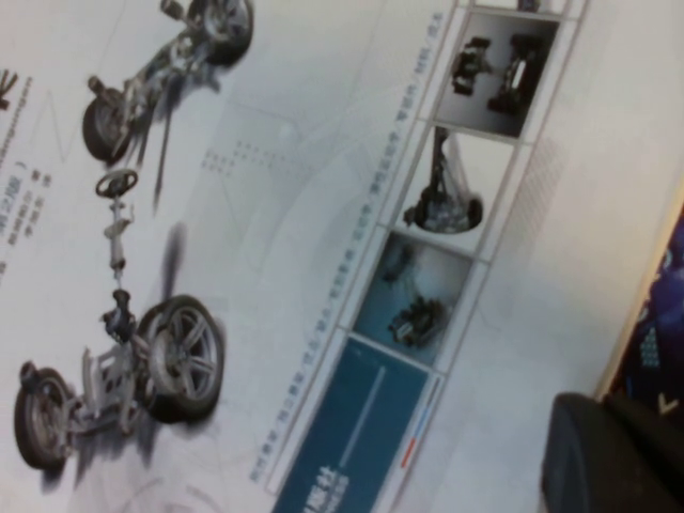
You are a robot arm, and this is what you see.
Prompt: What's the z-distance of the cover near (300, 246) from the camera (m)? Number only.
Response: 0.172

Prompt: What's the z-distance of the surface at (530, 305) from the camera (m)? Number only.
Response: 0.143

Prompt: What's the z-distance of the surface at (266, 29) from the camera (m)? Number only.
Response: 0.192

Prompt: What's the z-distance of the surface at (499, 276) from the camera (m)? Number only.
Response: 0.147

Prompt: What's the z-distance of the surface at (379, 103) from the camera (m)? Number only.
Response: 0.169

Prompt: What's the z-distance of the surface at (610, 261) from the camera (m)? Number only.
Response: 0.137

